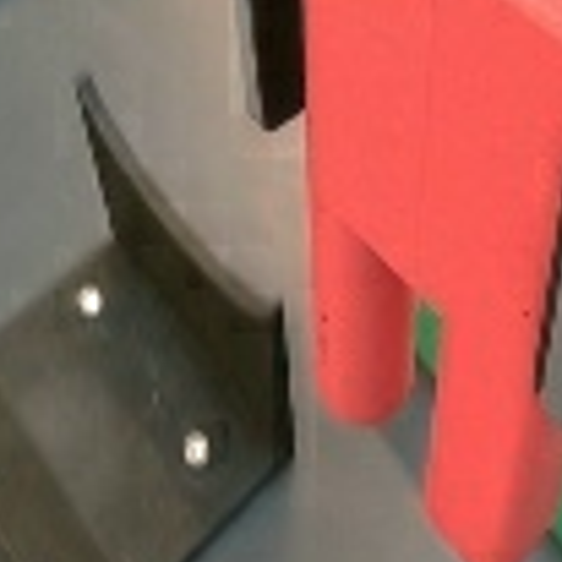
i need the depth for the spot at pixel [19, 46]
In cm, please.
It's roughly 48.0 centimeters from the lens.
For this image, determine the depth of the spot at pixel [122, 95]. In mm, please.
Close to 456 millimeters.
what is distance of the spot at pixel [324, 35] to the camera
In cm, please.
Roughly 14.3 centimeters.
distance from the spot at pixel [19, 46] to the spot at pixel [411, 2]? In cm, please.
I'd say 39.3 centimeters.
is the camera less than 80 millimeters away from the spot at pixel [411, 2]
no
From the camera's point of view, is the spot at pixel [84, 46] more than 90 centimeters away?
no
